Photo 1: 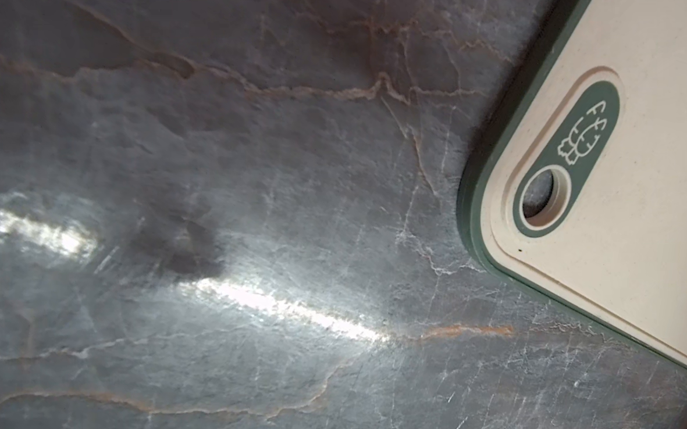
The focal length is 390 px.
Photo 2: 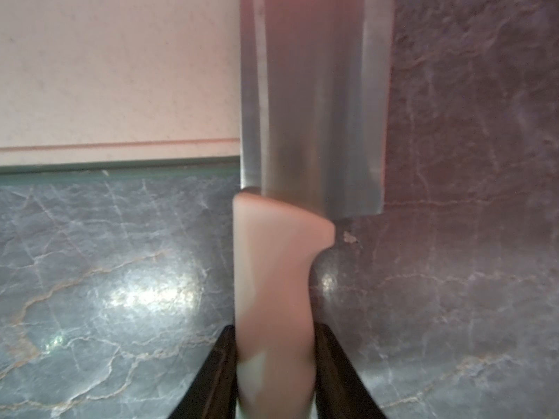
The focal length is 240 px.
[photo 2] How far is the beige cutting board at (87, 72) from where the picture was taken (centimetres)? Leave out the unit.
7.4

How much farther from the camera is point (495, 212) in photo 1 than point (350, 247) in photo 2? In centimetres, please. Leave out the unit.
5.2

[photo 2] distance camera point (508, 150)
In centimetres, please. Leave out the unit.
9.8

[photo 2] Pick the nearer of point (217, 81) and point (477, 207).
point (217, 81)

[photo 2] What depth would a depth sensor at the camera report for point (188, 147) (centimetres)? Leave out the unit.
8.2

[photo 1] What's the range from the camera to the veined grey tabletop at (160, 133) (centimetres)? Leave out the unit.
12.0

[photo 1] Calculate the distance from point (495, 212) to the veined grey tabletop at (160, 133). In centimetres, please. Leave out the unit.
11.7

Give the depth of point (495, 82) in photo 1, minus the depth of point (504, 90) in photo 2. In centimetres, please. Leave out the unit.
4.6

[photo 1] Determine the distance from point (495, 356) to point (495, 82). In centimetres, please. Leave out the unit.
12.8

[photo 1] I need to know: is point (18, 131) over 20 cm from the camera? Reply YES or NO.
NO

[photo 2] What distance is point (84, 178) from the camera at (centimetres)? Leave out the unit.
8.4

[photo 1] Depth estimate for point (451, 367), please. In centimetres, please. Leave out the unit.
18.4

